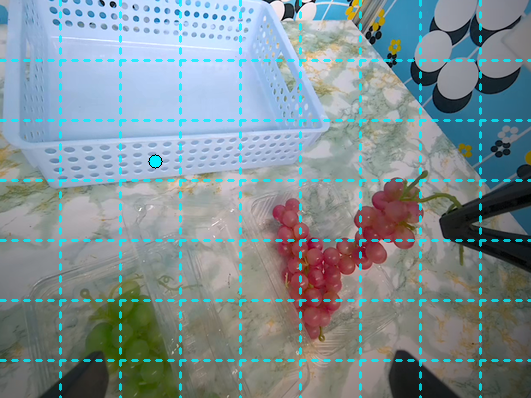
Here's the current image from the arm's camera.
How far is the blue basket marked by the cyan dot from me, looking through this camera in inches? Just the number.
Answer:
12.7
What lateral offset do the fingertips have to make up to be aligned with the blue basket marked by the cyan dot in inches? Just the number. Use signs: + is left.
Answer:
+3.8
